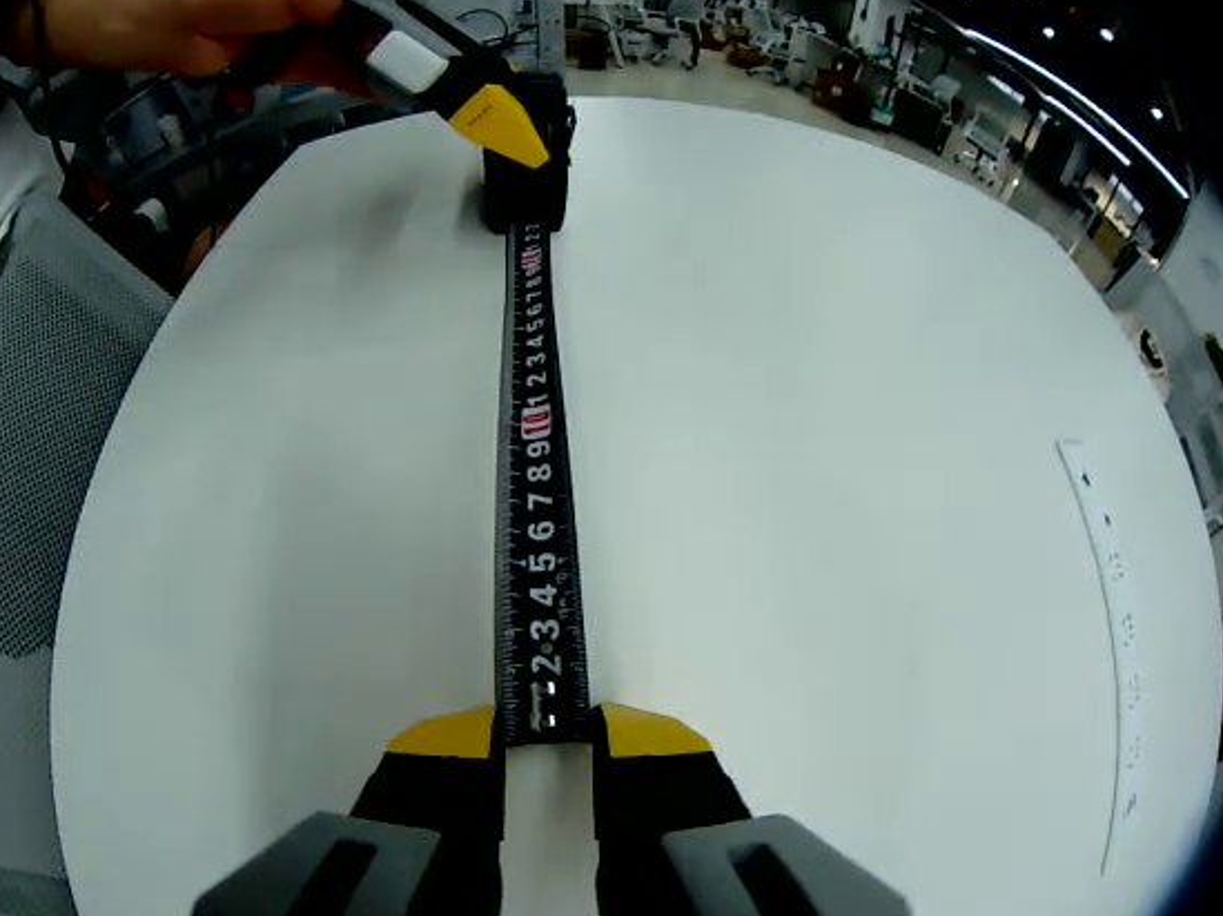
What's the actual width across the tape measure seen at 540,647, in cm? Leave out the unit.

2.4

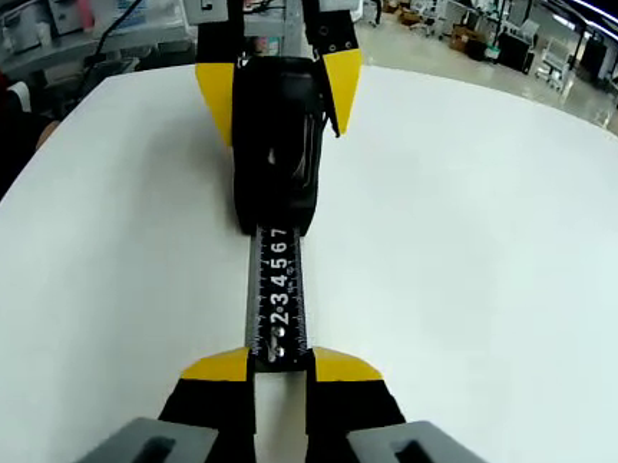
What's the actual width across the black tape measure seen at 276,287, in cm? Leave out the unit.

2.2

